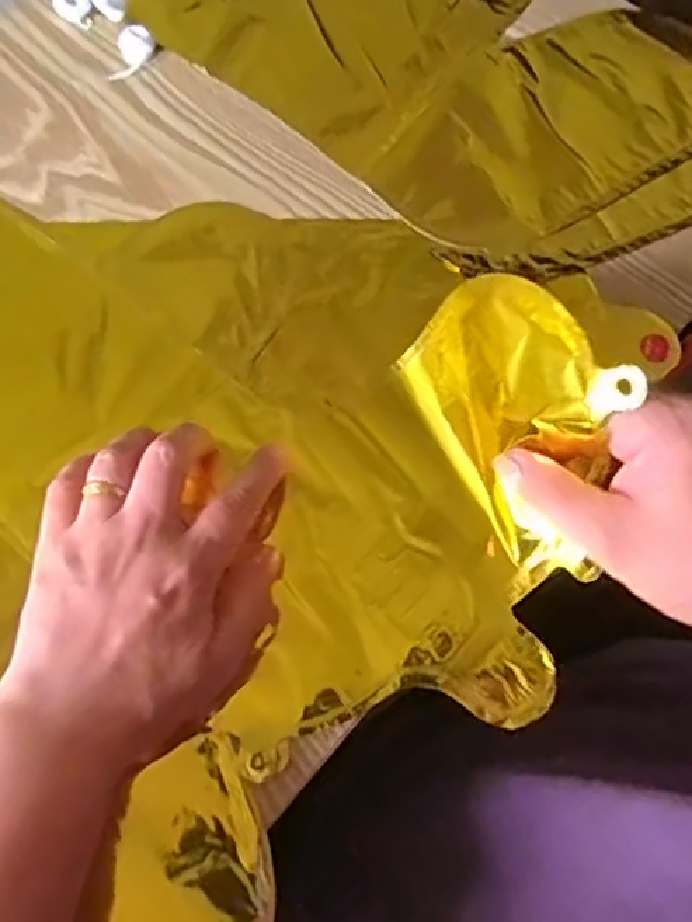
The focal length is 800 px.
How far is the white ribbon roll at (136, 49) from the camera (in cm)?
47.1
